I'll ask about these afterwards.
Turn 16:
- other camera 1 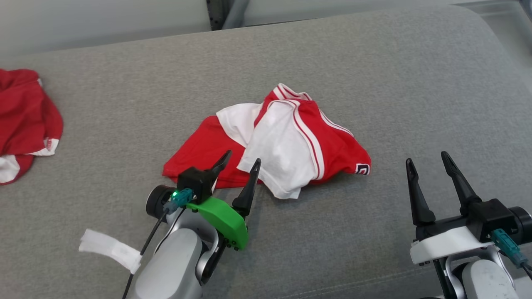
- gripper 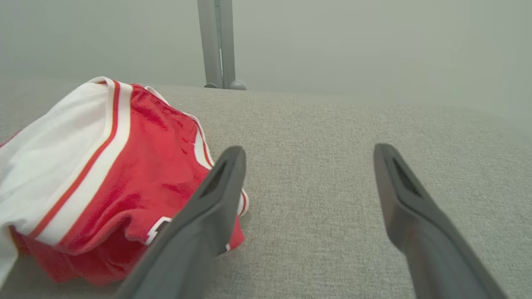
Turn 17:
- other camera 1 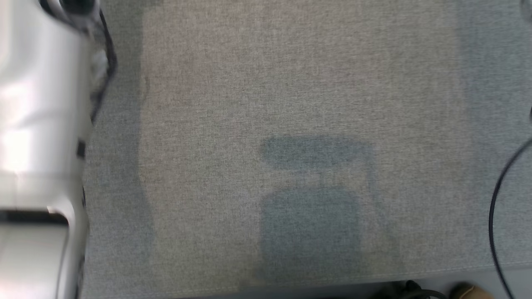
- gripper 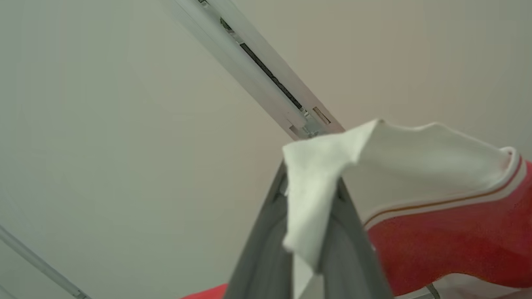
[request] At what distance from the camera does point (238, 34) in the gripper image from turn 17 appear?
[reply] I'd estimate 46.4 centimeters.
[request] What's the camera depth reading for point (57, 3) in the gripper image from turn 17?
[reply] Roughly 54.0 centimeters.
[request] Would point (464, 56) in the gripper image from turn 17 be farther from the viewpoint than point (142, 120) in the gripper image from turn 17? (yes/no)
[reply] no
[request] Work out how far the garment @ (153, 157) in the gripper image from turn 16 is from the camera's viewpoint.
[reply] I'd say 21.6 centimeters.
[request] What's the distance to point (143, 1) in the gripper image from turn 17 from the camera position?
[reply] Maybe 48.4 centimeters.
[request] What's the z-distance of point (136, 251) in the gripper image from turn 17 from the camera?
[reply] 80.3 centimeters, roughly.
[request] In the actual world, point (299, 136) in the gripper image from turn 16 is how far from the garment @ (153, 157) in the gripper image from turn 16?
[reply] I get 17.9 centimeters.
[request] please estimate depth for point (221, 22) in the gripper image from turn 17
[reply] I'd estimate 46.5 centimeters.
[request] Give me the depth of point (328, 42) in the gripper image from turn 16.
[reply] Somewhere near 72.1 centimeters.
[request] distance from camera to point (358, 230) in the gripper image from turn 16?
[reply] 25.0 centimeters from the camera.
